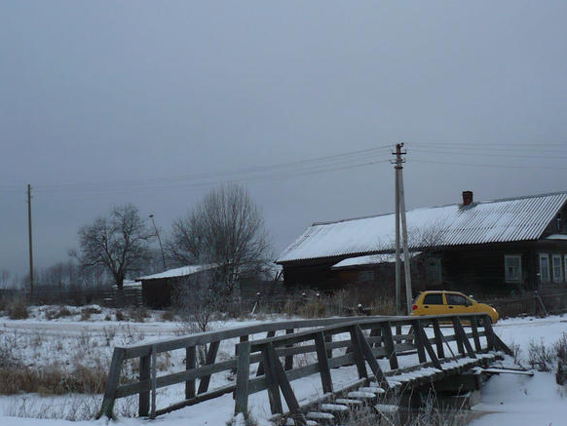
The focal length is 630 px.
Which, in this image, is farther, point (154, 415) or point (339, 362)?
point (339, 362)

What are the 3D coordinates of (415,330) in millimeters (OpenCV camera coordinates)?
(2697, 2407, 12961)

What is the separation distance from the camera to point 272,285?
39.8 meters

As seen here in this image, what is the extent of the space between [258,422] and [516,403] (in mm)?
8971

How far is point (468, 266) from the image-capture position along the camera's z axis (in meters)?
35.5

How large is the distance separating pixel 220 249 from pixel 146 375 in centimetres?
3185

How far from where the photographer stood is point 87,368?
51.6 feet

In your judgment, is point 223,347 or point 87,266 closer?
point 223,347

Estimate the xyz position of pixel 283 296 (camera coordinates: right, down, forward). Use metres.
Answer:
(0.03, 4.62, 35.02)

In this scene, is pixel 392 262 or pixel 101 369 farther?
pixel 392 262

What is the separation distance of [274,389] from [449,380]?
7763 millimetres

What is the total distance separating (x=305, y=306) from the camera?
29.1 metres

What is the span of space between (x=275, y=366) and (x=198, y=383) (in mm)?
5194

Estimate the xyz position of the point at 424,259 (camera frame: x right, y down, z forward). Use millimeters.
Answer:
(7652, 2543, 34335)

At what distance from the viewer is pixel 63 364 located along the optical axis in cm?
1683

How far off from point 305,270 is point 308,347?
106 feet

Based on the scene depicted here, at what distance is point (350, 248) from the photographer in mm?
39545

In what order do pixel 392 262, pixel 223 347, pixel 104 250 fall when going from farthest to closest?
pixel 104 250
pixel 392 262
pixel 223 347

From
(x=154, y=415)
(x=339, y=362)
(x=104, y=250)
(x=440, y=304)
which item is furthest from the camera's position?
(x=104, y=250)

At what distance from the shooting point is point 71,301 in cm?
4148

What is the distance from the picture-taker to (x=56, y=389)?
14891 mm

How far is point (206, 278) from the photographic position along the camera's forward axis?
21.2 meters

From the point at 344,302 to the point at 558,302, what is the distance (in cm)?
954
